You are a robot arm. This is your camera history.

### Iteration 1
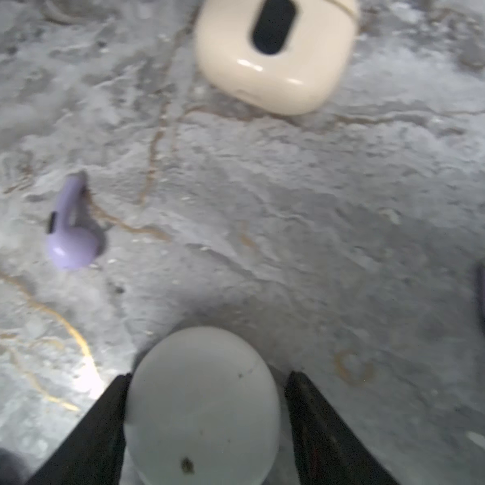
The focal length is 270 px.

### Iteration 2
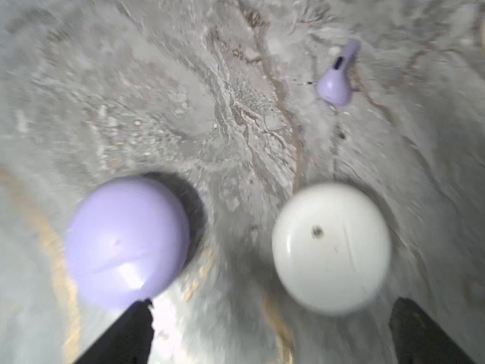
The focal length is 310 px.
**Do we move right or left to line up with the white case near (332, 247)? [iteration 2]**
With respect to the fingers, the white case near (332, 247) is located on the right.

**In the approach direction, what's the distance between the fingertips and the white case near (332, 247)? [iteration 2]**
Looking down the gripper's axis, the fingertips are behind the white case near (332, 247) by 3.7 cm.

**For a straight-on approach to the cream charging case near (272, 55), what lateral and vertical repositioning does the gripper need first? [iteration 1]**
To face the cream charging case near (272, 55) head-on, the hand should translate 2.2 cm to the right and 9.7 cm up.

